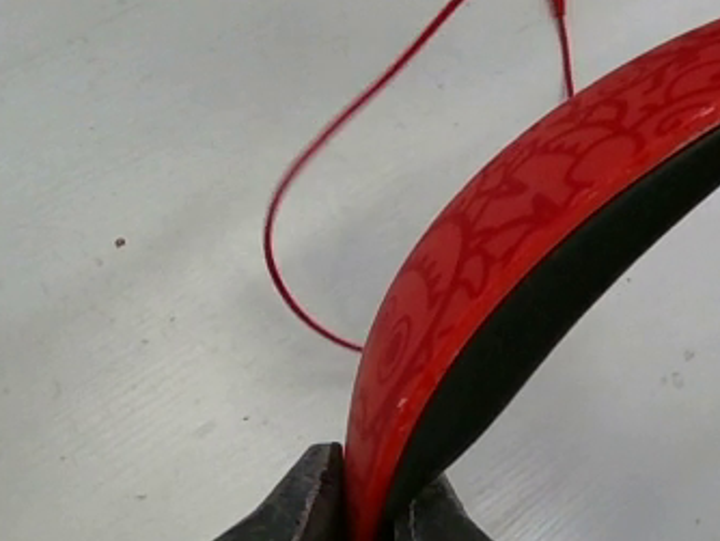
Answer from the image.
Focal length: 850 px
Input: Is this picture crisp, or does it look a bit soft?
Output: A bit soft and grainy
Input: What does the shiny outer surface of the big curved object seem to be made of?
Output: It seems to be made of glossy plastic.
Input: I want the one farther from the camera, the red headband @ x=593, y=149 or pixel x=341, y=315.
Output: As for the red headband @ x=593, y=149 and pixel x=341, y=315, the farther away is pixel x=341, y=315.
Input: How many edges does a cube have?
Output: Twelve edges
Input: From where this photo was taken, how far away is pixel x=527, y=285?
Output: From the viewpoint of this photo, pixel x=527, y=285 is 0.10 m away.
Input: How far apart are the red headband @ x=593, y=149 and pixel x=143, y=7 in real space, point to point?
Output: The vector from the red headband @ x=593, y=149 to pixel x=143, y=7 has a length of 0.34 m.
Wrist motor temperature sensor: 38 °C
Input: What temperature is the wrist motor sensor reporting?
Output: The wrist motor sensor reports 38 °C.
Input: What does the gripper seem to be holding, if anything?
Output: A curved red and black band, like a headphone headband
